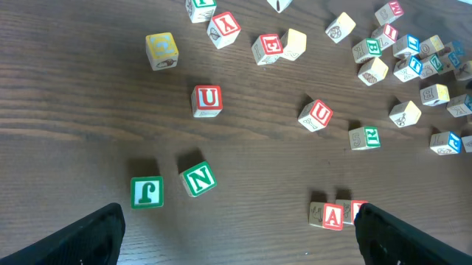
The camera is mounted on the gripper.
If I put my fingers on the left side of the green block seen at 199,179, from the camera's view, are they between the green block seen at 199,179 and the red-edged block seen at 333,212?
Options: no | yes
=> no
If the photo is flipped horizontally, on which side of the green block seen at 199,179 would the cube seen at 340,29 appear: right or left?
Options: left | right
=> left
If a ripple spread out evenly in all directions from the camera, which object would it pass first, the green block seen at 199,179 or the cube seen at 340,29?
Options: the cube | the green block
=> the green block
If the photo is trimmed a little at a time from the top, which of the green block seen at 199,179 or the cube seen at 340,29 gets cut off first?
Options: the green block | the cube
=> the cube
